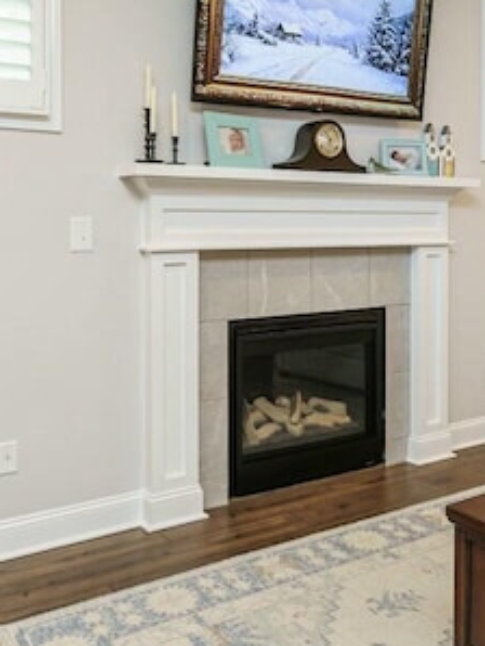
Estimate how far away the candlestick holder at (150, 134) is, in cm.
302.1
